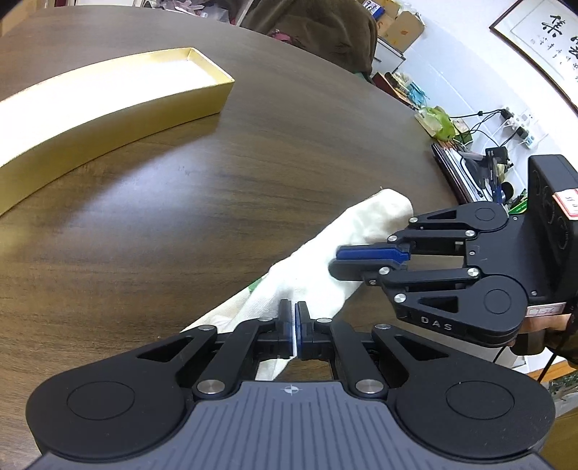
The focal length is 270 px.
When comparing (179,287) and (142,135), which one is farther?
(142,135)

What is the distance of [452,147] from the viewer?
0.801m

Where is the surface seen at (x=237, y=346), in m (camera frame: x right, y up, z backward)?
(-0.018, -0.035, -0.086)

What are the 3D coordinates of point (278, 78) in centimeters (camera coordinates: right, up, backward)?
(-1.8, 27.5, -39.2)

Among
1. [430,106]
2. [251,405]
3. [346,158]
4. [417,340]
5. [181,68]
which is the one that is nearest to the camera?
[251,405]

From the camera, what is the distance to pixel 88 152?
166 mm

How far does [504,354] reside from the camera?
0.371m

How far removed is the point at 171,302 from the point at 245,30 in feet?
1.961

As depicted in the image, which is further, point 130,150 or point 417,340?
point 130,150

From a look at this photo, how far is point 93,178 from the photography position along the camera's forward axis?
0.169 metres

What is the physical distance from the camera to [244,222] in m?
0.223

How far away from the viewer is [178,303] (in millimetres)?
166

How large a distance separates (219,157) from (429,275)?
0.680 feet

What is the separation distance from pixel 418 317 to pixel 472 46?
1.847m

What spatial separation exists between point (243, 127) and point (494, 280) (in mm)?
280

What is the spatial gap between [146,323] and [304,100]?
387 millimetres

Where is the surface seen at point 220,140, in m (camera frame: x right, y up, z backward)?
(-0.070, 0.105, -0.256)

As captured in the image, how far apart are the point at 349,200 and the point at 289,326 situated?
0.226 meters

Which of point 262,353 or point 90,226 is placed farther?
point 90,226

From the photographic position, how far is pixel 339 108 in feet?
1.457

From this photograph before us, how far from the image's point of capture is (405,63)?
149.9 centimetres

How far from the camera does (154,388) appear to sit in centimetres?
5.4

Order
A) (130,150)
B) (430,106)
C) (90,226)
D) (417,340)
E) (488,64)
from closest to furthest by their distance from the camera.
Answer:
(417,340) < (90,226) < (130,150) < (488,64) < (430,106)
